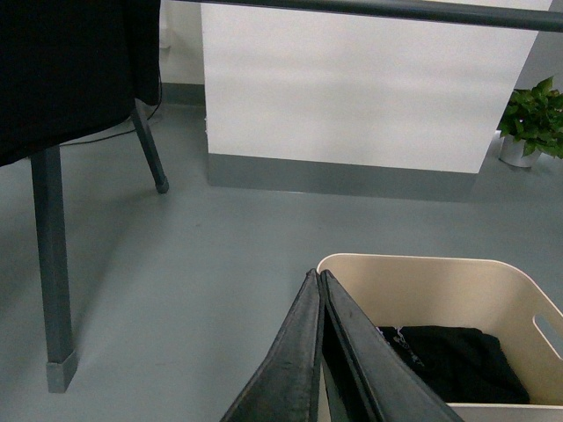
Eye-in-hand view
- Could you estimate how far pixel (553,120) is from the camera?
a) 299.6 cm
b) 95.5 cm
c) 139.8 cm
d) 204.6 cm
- c
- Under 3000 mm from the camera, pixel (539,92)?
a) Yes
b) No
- a
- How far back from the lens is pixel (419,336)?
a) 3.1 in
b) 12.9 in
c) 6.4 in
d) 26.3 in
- d
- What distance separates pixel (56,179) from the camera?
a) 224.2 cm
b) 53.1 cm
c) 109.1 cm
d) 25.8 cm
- b
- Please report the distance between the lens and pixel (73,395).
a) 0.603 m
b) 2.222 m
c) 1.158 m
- a
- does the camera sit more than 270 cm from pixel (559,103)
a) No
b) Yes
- a
